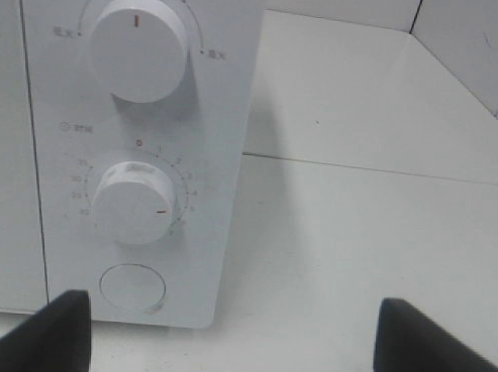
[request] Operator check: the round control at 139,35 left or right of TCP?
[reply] Left
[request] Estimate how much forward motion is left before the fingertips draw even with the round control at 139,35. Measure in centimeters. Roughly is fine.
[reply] About 10 cm
